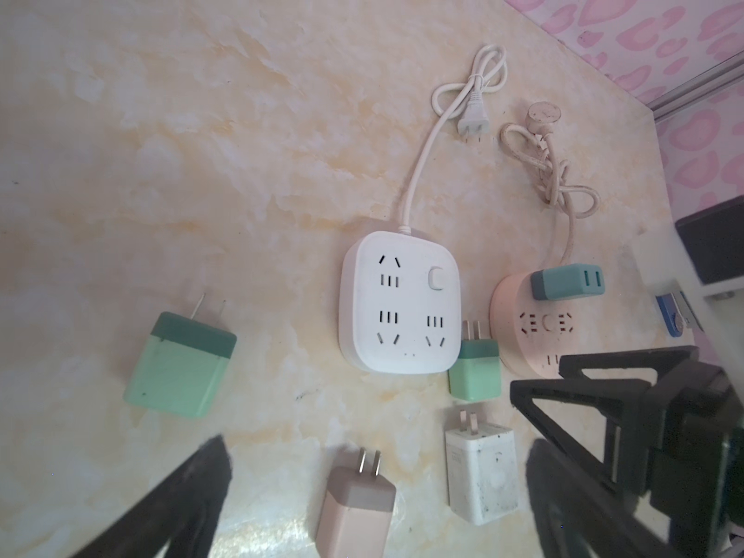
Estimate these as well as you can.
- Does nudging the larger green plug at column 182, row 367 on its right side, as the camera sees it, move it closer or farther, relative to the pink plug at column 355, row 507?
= farther
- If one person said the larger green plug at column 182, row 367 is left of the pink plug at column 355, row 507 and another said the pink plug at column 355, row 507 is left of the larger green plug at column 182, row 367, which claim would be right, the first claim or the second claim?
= the first claim
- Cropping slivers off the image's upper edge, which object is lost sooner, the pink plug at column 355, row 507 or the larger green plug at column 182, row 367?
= the larger green plug
